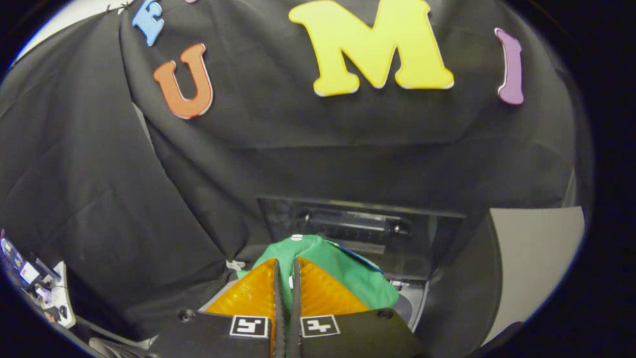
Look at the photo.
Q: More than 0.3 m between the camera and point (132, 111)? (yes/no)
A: Yes.
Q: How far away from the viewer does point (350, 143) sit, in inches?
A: 22.3 in.
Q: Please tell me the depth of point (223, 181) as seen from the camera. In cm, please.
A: 76.5 cm.
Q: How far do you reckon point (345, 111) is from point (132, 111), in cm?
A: 86.0 cm.
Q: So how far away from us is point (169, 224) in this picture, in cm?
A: 77.6 cm.
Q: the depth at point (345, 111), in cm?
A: 51.1 cm.
